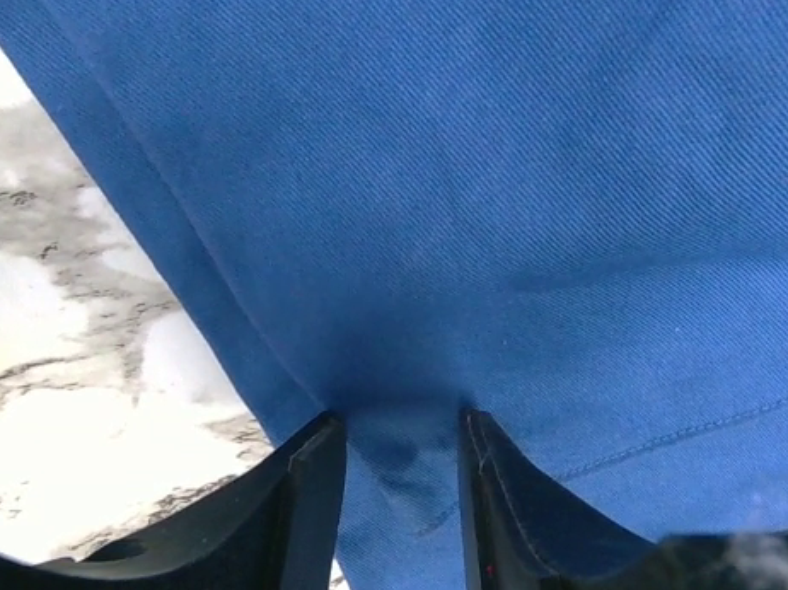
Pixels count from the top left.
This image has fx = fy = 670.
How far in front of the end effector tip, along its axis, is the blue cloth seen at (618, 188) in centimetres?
0.6

